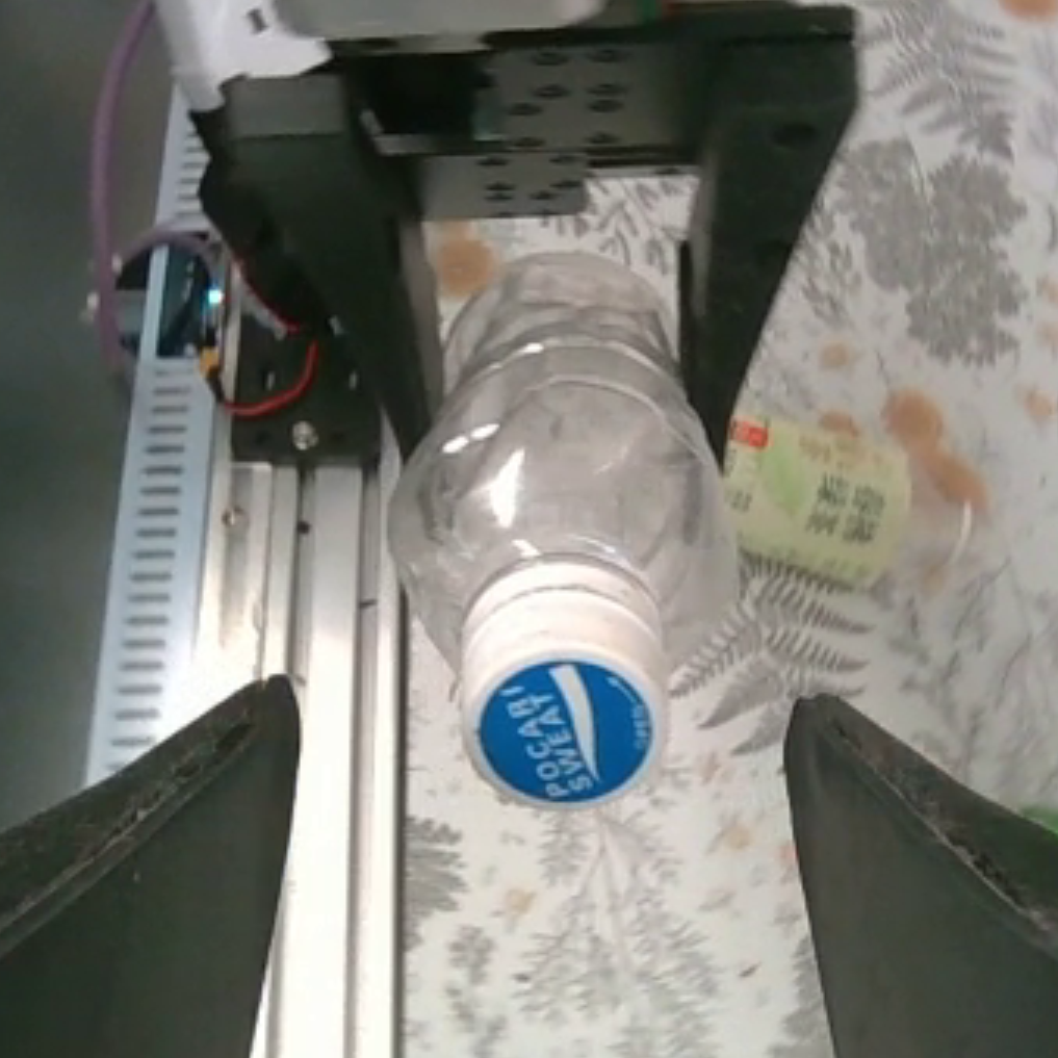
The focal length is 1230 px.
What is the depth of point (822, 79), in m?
0.198
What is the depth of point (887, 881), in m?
0.105
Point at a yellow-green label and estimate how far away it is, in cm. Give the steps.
Pixel: (816, 494)
Edge pixels: (794, 567), (830, 434)
Span in the image = sqrt((830 - 794)^2 + (567 - 434)^2) = 138 px
True span: about 6.0 cm
Distance = focal length * true span / span in the image = 1230 * 6.0 / 138 = 53.5 cm
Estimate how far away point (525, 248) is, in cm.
64.8
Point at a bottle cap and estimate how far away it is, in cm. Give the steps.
Pixel: (560, 650)
Edge pixels: (563, 563), (563, 806)
Span in the image = 806 - 563 = 243 px
True span: about 3.5 cm
Distance = focal length * true span / span in the image = 1230 * 3.5 / 243 = 17.7 cm
